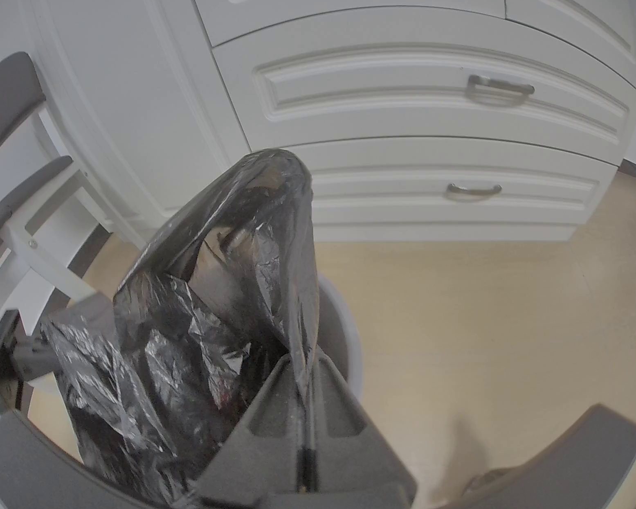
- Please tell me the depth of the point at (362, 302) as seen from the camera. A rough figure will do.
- 423 millimeters.
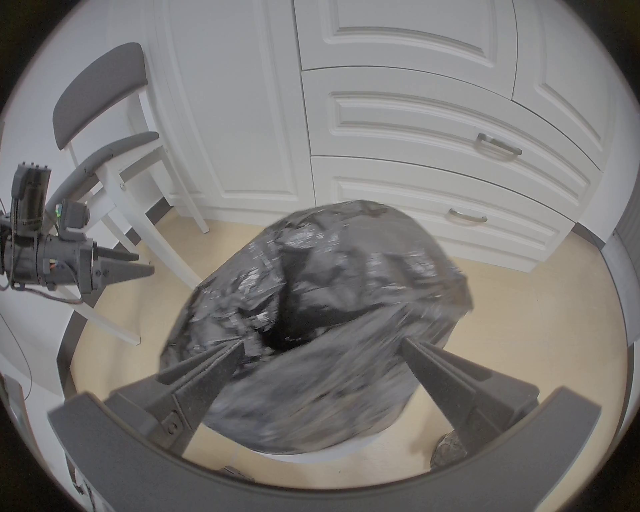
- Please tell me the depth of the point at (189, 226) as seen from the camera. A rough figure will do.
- 700 millimeters.
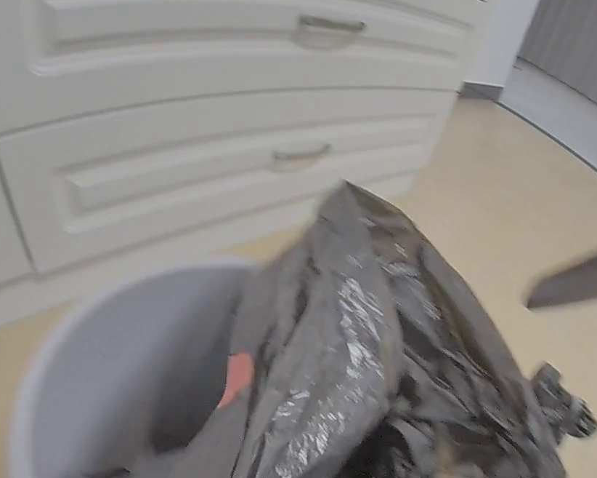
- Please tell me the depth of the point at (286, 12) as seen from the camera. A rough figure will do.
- 412 millimeters.
